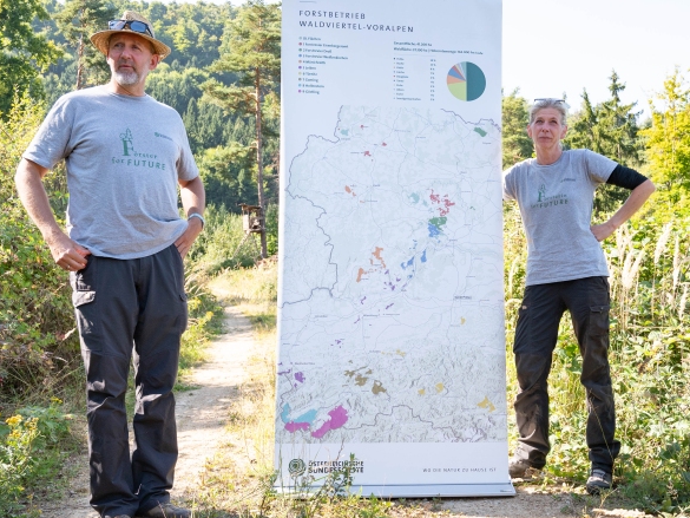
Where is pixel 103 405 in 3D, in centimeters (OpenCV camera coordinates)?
(-101, 61, 319)

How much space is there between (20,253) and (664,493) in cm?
467

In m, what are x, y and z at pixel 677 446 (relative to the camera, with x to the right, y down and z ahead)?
(1.64, 0.92, 3.65)

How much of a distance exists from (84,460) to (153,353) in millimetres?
1539

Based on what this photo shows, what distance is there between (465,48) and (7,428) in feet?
9.82

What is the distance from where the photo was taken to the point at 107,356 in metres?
3.21

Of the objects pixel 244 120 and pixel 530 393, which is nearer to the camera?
pixel 530 393

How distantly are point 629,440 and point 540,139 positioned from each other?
175 cm

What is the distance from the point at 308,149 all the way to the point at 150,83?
6641 centimetres

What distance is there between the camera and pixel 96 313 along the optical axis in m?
3.19

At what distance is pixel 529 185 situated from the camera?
4.01 meters

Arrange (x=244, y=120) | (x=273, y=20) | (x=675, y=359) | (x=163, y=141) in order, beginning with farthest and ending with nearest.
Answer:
(x=244, y=120), (x=273, y=20), (x=675, y=359), (x=163, y=141)

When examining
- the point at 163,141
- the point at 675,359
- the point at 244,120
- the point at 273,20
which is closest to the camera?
the point at 163,141

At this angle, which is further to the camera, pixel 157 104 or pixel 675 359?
pixel 675 359

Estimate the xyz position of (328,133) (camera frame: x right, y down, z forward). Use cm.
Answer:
(-8, -63, 378)

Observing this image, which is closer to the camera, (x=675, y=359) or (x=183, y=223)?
(x=183, y=223)

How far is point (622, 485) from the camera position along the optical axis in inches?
146

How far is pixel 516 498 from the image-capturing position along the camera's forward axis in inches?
147

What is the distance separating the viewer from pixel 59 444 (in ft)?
15.4

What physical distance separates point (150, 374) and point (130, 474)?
430 mm

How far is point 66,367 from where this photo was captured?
6.10m

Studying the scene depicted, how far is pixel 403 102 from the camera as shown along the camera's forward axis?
3.84 metres

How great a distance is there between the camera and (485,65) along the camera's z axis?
3.90m
